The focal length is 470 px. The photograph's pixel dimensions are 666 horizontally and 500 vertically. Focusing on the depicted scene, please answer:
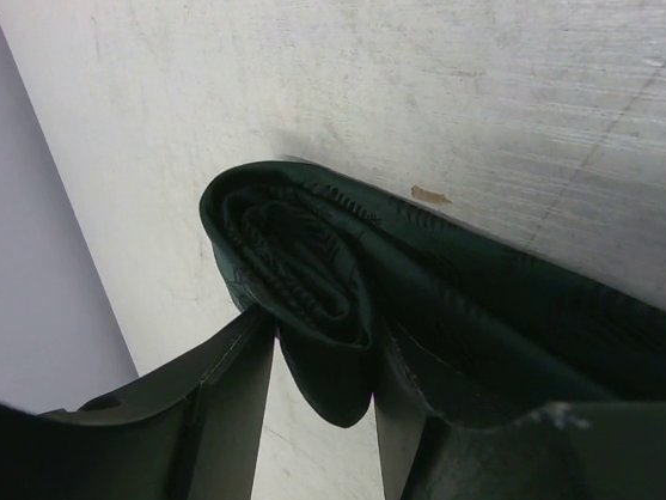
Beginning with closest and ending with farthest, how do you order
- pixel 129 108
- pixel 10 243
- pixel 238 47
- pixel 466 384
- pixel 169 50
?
pixel 466 384, pixel 238 47, pixel 169 50, pixel 129 108, pixel 10 243

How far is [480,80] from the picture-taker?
9.9 cm

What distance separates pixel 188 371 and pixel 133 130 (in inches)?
7.73

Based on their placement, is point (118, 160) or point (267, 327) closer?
point (267, 327)

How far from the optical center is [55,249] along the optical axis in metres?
0.455

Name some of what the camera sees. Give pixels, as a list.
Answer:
- tie (304, 247)

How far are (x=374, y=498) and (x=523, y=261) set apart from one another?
15.8 cm

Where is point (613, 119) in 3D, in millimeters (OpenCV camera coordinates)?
(50, -23, 83)

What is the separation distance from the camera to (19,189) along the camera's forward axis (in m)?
0.421

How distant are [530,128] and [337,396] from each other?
0.088 metres

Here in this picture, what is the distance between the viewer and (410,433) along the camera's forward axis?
71 mm

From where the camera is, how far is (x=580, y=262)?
9.8cm

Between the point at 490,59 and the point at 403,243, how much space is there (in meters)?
0.050

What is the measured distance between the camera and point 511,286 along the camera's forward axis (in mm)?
108

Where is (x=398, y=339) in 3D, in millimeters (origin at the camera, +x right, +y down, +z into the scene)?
(16, 21, 111)

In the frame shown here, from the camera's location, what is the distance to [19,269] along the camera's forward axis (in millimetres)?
441

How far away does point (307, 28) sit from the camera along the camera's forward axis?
0.129m

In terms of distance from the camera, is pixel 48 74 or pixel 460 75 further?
pixel 48 74
